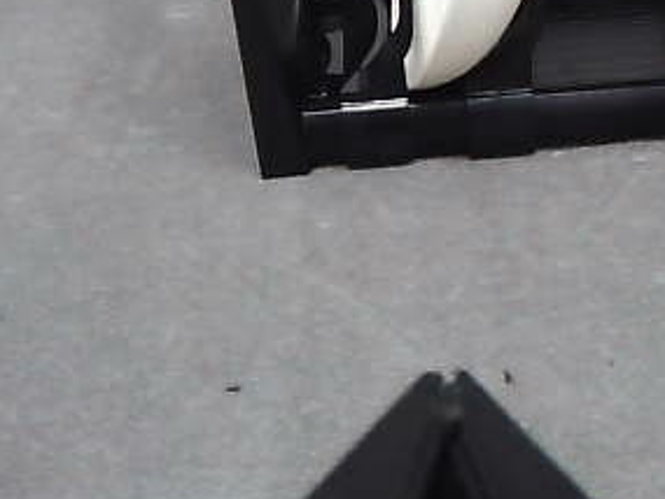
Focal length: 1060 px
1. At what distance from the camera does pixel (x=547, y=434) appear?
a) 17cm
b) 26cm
b)
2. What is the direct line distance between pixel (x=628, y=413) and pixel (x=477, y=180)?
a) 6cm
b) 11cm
b)
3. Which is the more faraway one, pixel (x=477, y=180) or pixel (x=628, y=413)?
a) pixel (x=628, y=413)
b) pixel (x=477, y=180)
b)
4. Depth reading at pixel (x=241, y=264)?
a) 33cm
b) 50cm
a)
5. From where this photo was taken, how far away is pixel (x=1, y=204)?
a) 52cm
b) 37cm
b)
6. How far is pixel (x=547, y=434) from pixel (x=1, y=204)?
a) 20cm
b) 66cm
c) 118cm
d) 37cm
a)
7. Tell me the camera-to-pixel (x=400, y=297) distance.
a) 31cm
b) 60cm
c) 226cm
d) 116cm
a)
